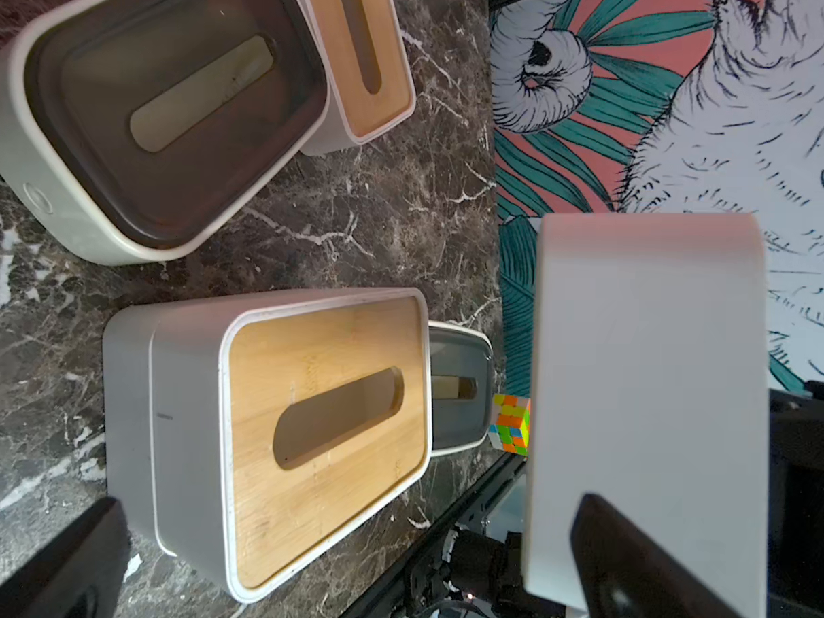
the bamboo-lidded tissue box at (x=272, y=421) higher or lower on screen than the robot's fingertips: Higher.
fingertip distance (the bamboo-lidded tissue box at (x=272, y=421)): 130 millimetres.
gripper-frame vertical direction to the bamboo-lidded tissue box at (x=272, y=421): Down.
